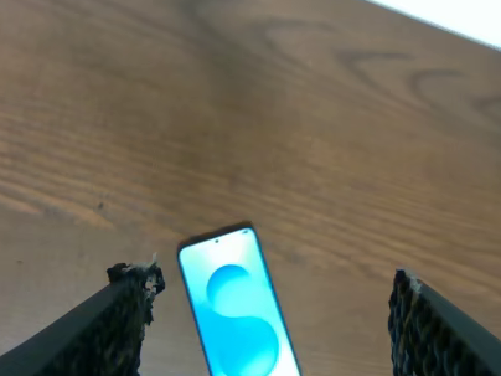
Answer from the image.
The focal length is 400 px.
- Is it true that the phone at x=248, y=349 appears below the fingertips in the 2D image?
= yes
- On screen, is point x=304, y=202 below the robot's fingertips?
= no
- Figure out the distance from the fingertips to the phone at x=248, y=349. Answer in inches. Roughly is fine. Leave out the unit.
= 11
